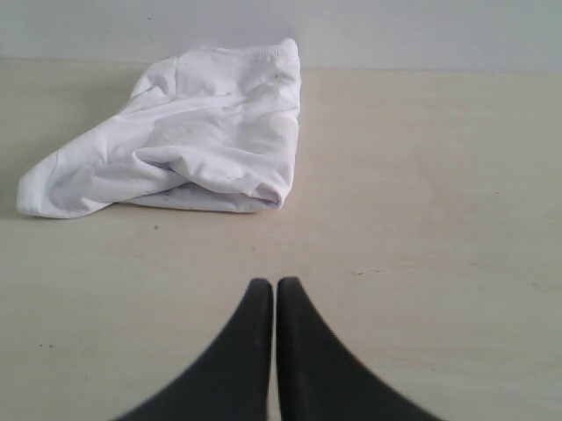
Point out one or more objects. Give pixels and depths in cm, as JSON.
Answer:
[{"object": "T-shirt", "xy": [193, 132], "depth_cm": 44.5}]

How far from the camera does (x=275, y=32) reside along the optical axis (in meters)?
0.62

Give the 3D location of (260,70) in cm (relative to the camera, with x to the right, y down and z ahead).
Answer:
(-2.5, -15.6, 54.7)

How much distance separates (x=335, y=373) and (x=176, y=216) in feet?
1.10

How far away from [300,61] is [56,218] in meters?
0.40

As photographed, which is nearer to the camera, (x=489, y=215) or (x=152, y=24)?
(x=489, y=215)

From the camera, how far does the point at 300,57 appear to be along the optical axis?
2.087ft

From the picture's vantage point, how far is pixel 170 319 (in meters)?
0.31

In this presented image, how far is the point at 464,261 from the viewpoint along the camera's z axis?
0.35m

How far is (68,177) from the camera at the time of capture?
1.349 feet

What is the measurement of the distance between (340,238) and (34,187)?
10.92 inches

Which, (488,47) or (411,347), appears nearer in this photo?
(411,347)

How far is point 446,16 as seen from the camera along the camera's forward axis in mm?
573

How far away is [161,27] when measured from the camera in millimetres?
631

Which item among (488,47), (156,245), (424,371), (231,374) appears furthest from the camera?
(488,47)

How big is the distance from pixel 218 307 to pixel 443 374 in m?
0.16

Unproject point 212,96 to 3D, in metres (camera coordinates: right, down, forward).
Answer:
(-0.081, -0.116, 0.514)

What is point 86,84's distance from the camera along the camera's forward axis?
61.0 cm
